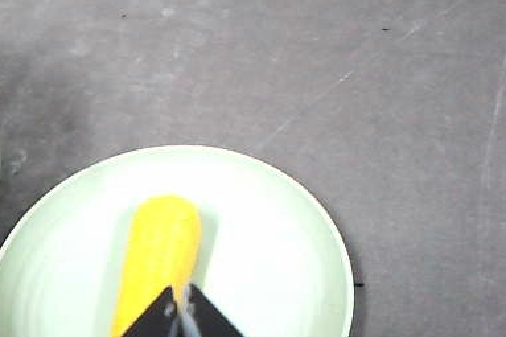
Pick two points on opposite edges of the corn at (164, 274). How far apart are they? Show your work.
Actual size ≈ 3.7 cm
Opposite edges: (123, 267), (189, 279)
Size in pixels = √((189 - 123)² + (279 - 267)²) = 67 px
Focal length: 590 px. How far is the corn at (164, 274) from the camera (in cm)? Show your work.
Depth = focal length × actual size / size in pixels = 590 × 3.7 / 67 = 32.6 cm
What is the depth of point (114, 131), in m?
0.448
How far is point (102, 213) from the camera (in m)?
0.385
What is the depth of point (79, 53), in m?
0.517
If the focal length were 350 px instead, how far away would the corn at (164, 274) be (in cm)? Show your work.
Depth = focal length × actual size / size in pixels = 350 × 3.7 / 67 = 19.3 cm
